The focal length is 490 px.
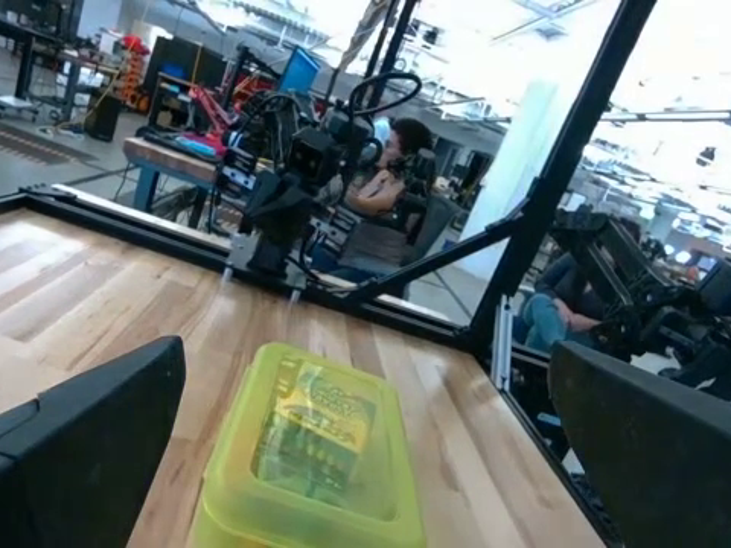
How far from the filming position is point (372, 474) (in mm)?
334

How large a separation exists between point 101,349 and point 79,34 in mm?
4982

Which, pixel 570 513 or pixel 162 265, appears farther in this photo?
pixel 162 265

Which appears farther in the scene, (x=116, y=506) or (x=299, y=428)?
(x=299, y=428)

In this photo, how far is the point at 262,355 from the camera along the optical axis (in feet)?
1.327

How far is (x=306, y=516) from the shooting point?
0.898 ft

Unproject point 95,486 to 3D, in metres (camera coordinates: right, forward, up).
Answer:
(-0.040, 0.070, -0.031)

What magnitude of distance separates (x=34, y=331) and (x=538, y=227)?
664 mm

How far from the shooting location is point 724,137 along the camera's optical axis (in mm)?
3887

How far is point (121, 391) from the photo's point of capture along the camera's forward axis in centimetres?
7.6

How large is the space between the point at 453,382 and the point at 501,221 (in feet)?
0.858

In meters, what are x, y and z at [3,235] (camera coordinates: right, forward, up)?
(-0.446, 0.575, 0.048)

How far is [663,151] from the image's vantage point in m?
4.091

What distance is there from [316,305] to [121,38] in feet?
14.827

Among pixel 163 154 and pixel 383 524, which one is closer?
pixel 383 524

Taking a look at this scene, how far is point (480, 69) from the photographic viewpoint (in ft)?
15.301

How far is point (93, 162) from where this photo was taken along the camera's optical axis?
168.60 inches

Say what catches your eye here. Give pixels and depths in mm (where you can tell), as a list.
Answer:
- case (314, 449): 323 mm
- seated person (398, 168)
